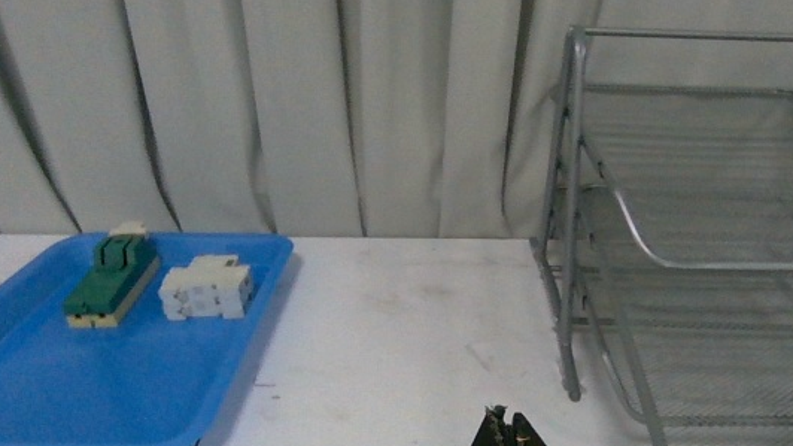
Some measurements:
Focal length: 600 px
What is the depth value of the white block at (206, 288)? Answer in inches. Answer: The camera sees the white block at (206, 288) at a depth of 22 inches.
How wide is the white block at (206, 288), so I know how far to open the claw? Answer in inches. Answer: The width of the white block at (206, 288) is 3 inches.
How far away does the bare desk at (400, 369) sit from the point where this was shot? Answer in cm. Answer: In camera coordinates, the bare desk at (400, 369) has a depth of 51 centimetres.
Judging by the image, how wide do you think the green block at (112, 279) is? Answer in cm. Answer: The width of the green block at (112, 279) is 6 centimetres.
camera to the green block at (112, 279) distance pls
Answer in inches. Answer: In this image, the depth of the green block at (112, 279) is roughly 23 inches.
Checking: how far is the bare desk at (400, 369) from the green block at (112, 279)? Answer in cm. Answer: The distance of the bare desk at (400, 369) from the green block at (112, 279) is about 30 centimetres.
